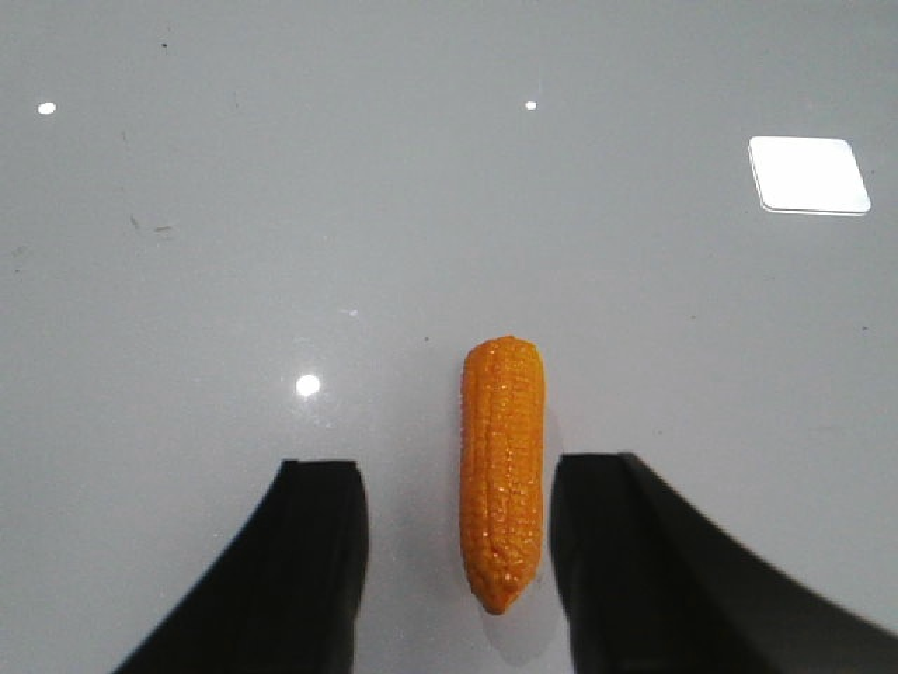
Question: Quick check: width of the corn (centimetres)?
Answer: 3.9

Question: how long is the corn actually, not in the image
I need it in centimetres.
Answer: 13.5

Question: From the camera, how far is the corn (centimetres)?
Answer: 31.9

